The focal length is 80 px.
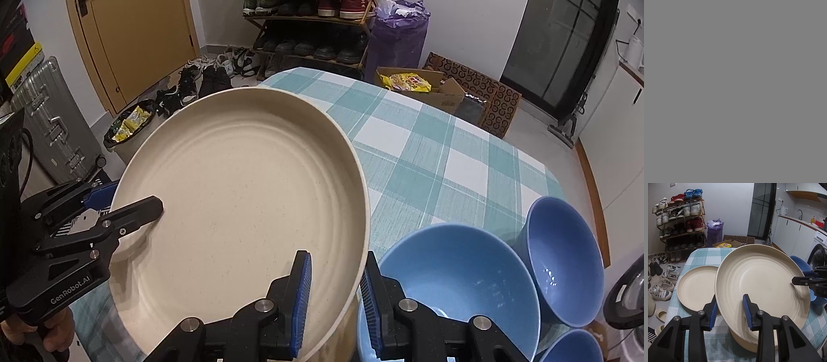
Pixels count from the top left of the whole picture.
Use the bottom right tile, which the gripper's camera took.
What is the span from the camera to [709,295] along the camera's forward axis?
0.817 feet

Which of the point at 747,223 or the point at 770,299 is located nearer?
the point at 770,299

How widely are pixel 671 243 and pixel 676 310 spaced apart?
3.908 feet

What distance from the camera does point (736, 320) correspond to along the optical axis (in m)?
0.103

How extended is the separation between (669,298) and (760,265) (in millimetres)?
856

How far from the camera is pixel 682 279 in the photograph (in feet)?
0.836

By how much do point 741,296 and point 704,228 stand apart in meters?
1.079

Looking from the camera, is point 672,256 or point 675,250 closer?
point 675,250

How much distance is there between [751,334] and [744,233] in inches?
52.49

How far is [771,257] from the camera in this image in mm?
191

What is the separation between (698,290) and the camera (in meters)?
0.254

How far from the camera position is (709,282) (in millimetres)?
292

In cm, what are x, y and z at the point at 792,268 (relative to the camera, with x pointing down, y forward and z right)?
(-1.1, 17.7, 13.5)

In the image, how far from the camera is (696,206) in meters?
0.629

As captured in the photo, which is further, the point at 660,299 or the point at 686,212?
the point at 686,212

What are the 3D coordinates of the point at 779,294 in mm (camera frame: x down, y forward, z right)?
(42, 144, 80)

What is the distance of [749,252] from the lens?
0.179m
